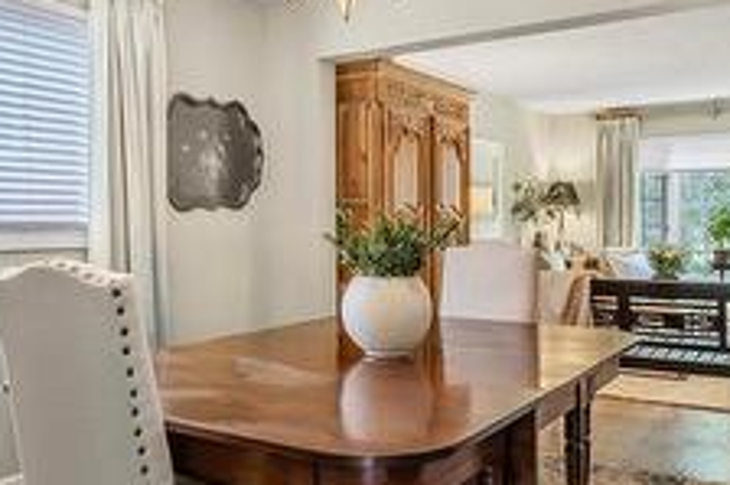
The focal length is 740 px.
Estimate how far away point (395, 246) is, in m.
1.999
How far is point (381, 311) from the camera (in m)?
1.992
